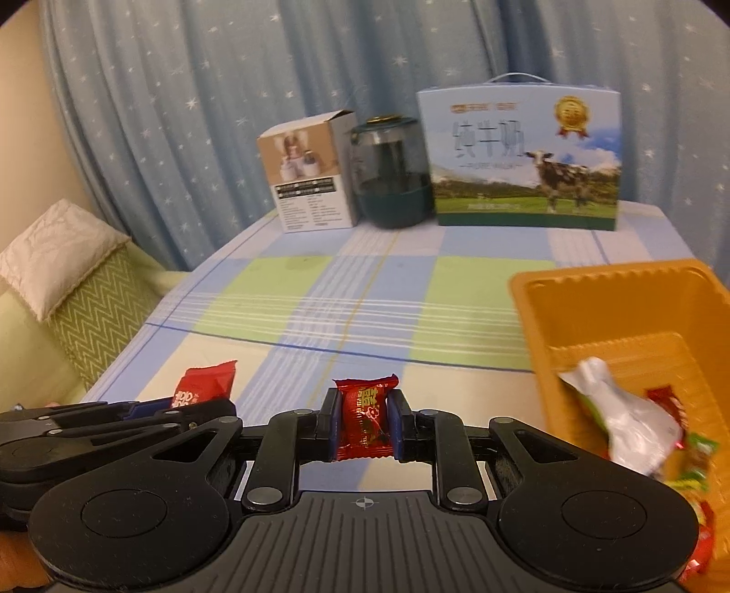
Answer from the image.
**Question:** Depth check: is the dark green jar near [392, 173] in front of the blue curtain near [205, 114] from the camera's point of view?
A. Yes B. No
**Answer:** A

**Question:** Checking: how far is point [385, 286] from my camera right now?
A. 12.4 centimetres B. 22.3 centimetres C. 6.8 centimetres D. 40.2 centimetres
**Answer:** D

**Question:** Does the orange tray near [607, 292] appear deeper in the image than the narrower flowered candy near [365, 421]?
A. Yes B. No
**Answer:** A

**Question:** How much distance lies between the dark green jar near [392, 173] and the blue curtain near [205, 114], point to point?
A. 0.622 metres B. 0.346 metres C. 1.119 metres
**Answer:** A

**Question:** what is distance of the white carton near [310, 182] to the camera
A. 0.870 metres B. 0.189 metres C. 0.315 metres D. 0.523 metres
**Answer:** D

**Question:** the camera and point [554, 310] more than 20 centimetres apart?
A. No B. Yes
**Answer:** B

